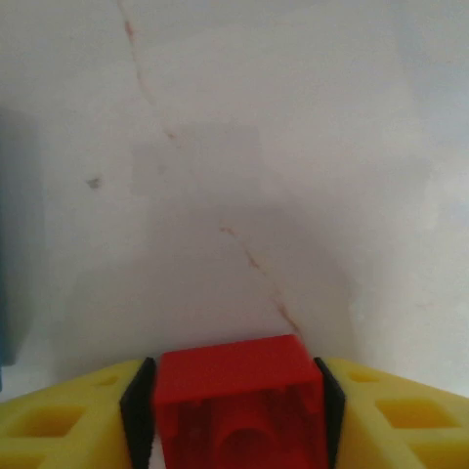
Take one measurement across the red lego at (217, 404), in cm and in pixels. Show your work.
Physical size ≈ 3.3 cm
Opposite edges: (154, 407), (323, 401)
Apparent size = √((323 − 154)² + (407 − 401)²) = 169 px
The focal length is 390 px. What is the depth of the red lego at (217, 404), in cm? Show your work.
Distance from the camera = focal length × physical size / apparent size = 390 × 3.3 / 169 = 7.6 cm
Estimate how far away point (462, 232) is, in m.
0.10
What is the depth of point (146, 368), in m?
0.08
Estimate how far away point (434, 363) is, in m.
0.10
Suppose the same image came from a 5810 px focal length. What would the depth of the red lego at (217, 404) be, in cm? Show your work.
Distance from the camera = focal length × physical size / apparent size = 5810 × 3.3 / 169 = 113.4 cm
